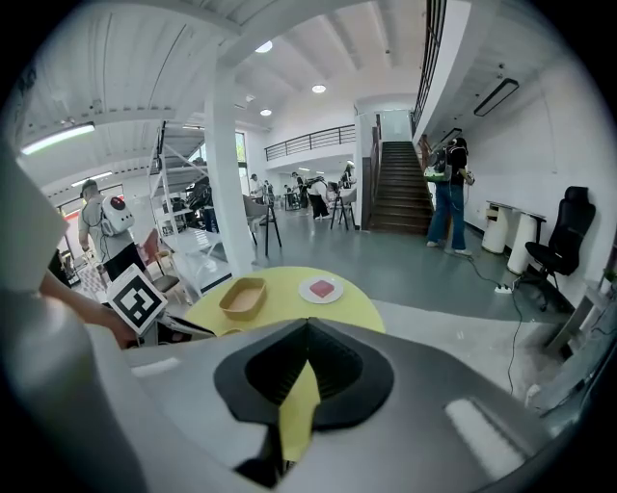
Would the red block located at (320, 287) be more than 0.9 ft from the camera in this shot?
Yep.
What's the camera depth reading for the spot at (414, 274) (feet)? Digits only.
4.0
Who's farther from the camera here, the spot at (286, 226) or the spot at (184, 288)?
spot at (286, 226)
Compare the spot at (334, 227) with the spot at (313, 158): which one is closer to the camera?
spot at (334, 227)
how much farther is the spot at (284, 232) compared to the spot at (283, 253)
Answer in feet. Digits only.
3.1
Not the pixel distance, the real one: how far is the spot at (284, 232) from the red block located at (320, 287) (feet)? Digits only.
8.0
